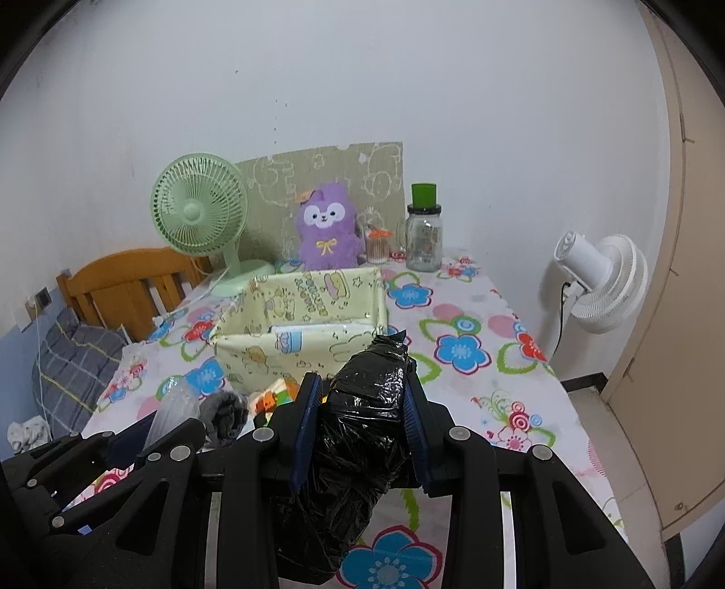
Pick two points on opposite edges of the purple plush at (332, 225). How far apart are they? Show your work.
Real size ≈ 13.1 cm
Endpoints: (297, 230), (355, 223)
Size in the image = √((355 - 297)² + (230 - 223)²) = 58 px
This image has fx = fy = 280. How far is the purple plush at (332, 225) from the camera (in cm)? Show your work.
Depth = focal length × real size / size in the image = 280 × 13.1 / 58 = 63.2 cm
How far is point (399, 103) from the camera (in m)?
0.52
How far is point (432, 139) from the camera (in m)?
0.56
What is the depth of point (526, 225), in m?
0.66
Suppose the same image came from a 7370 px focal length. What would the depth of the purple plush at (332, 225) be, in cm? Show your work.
Depth = focal length × real size / size in the image = 7370 × 13.1 / 58 = 1664.6 cm
